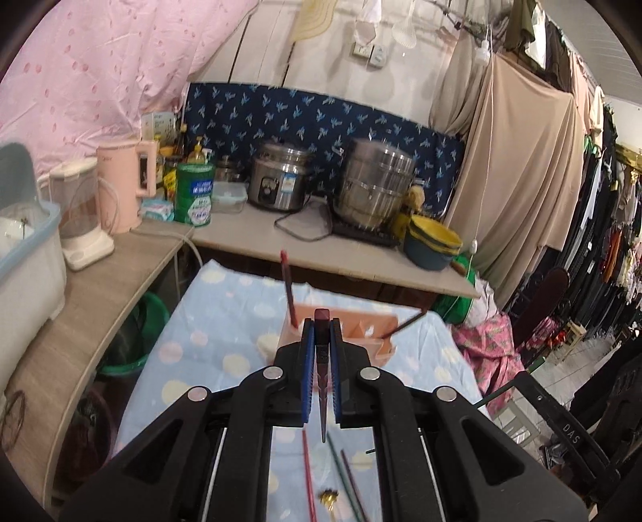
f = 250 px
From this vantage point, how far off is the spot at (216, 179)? 0.973m
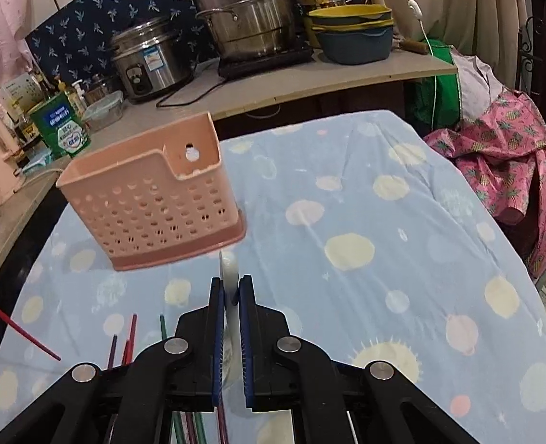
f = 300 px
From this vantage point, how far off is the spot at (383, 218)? 0.333m
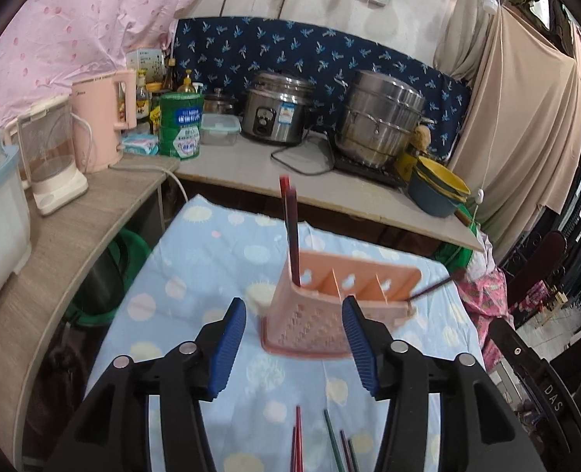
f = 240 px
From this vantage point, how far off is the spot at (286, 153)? 0.793m
